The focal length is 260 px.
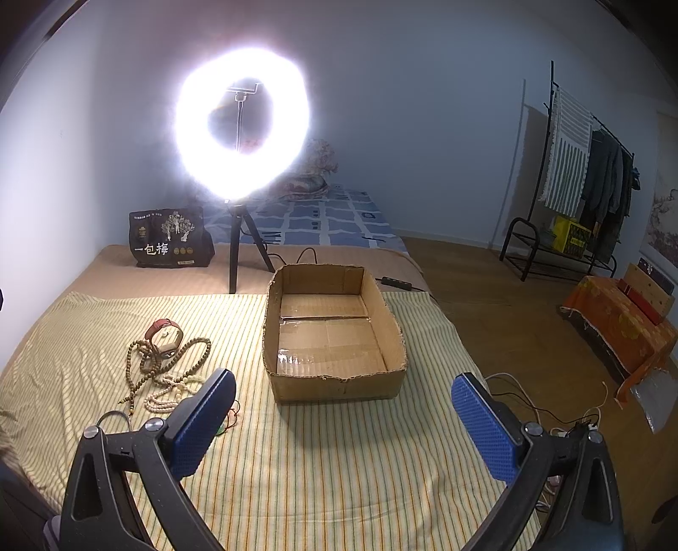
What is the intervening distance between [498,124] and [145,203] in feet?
7.494

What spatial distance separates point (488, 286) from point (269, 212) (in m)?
1.282

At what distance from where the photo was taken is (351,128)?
148.0 centimetres

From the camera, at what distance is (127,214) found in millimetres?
695

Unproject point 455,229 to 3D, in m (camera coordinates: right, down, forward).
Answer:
(0.912, -0.513, 1.910)

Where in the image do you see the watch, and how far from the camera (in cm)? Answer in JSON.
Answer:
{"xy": [165, 335], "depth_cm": 36.9}

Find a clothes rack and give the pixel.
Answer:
[548, 134]

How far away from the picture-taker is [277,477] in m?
0.222

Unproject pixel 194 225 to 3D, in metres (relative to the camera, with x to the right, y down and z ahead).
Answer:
(-0.350, -0.163, 0.534)

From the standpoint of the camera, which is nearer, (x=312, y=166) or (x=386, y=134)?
(x=312, y=166)

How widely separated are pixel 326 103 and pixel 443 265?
131.4 centimetres

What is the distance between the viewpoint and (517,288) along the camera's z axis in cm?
142.6

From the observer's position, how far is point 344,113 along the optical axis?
1417 mm

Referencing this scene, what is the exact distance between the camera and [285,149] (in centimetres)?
38.8

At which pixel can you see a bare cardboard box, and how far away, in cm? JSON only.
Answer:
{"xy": [335, 384], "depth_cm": 27.9}

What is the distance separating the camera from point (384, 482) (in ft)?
0.742

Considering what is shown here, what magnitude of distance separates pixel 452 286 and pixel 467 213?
85.6 cm

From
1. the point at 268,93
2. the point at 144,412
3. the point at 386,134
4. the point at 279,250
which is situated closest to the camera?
the point at 144,412

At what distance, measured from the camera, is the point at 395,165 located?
163.2 centimetres

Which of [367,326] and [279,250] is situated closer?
[367,326]
